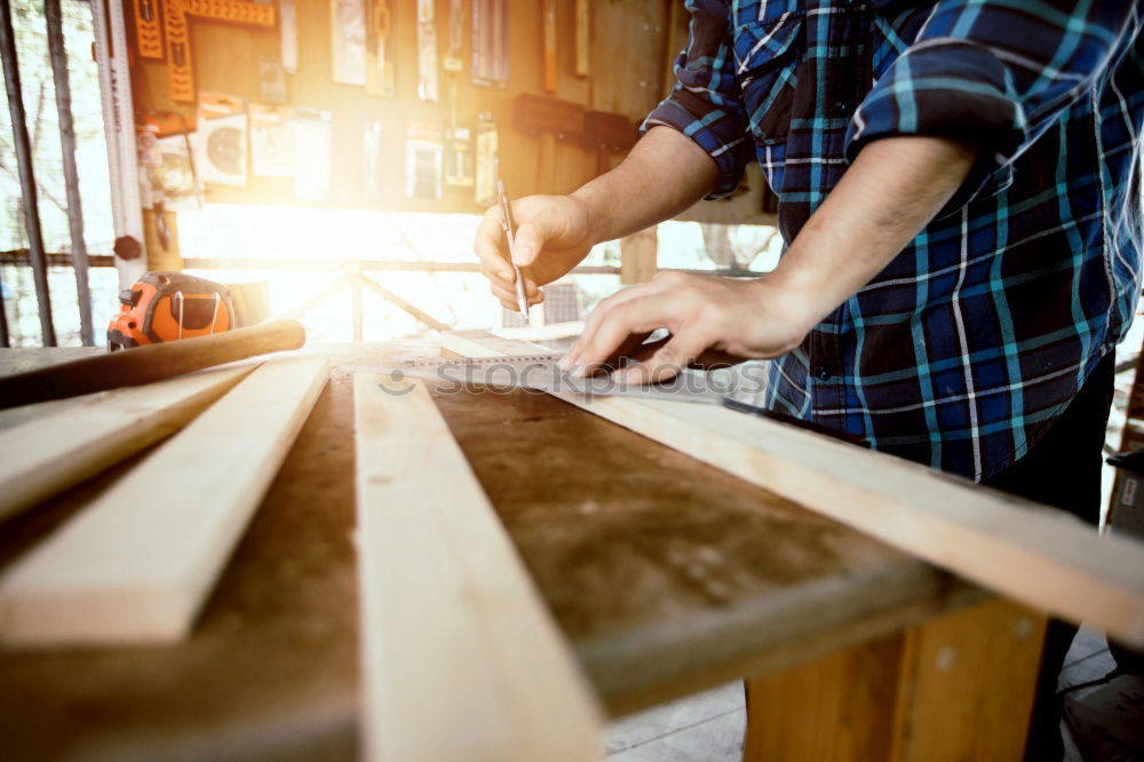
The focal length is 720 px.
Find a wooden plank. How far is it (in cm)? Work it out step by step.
Position in the image: (450, 604)
Opposite edges: (367, 374), (508, 759)
Size in the image = sqrt((508 - 367)^2 + (759 - 374)^2) = 410 px
Actual size: about 17.7 cm
Distance from the camera = focal length * actual size / size in the image = 720 * 17.7 / 410 = 31.1 cm
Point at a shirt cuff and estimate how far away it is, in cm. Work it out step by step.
Position in the image: (946, 111)
Opposite edges: (875, 84), (1024, 141)
Size in the image = sqrt((1024 - 875)^2 + (141 - 84)^2) = 160 px
Actual size: about 12.3 cm
Distance from the camera = focal length * actual size / size in the image = 720 * 12.3 / 160 = 55.4 cm
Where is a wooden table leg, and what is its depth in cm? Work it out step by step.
Position in the image: (906, 695)
Opposite edges: (748, 731), (1039, 663)
Size in the image = sqrt((1039 - 748)^2 + (731 - 663)^2) = 299 px
Actual size: about 21.0 cm
Distance from the camera = focal length * actual size / size in the image = 720 * 21.0 / 299 = 50.6 cm
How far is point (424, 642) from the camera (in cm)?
29.7
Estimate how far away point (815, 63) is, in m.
0.801
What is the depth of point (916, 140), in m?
0.572
